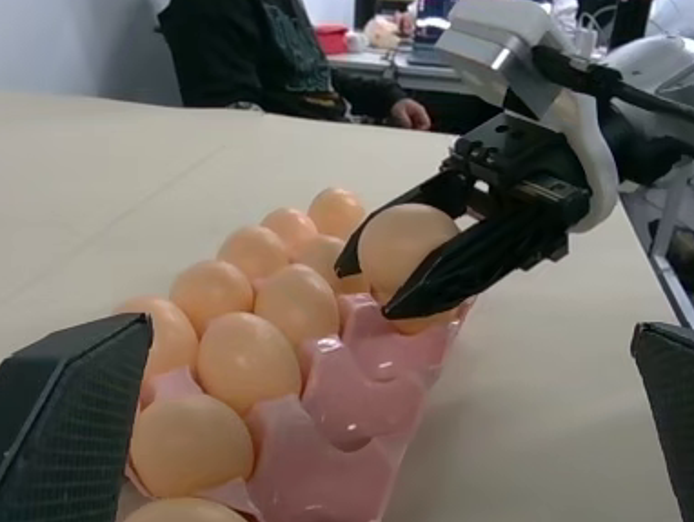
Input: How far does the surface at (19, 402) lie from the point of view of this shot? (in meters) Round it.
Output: The camera is 0.07 meters from the surface at (19, 402).
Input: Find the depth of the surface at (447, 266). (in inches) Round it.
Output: Close to 11 inches.
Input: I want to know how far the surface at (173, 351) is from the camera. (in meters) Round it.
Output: Estimated at 0.26 meters.
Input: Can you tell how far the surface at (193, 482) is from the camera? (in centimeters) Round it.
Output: Its depth is about 21 centimeters.
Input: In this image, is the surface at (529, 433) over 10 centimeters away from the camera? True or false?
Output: True.
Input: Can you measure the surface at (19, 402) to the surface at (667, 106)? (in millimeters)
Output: That's roughly 275 millimeters.
